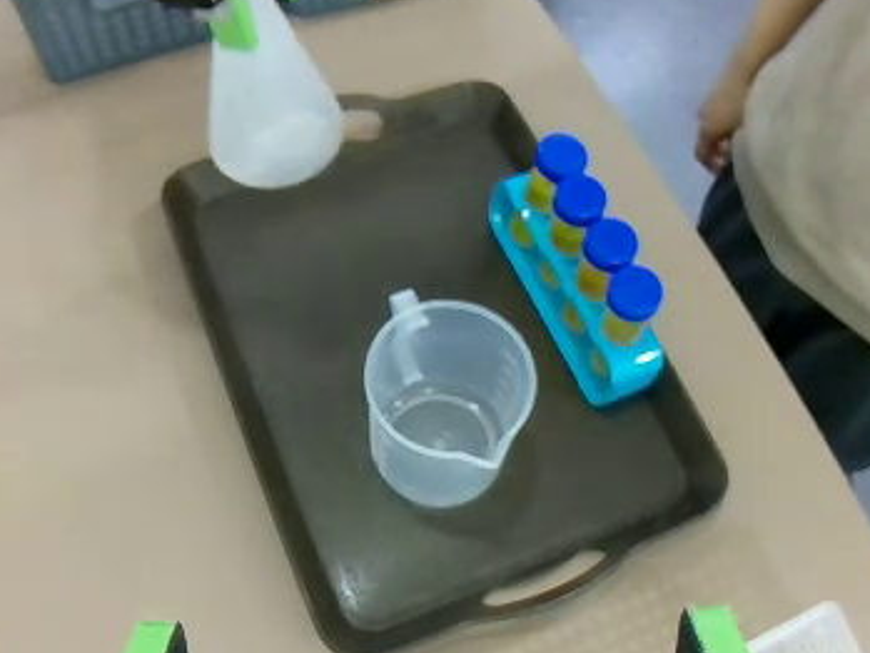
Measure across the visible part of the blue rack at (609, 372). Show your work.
Actual size ≈ 17.3 cm
Opposite edges: (515, 178), (634, 392)
Size in the image = sqrt((634 - 515)^2 + (392 - 178)^2) = 245 px
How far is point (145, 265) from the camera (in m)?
0.660
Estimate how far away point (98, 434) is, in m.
0.601
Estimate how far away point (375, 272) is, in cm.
65.8
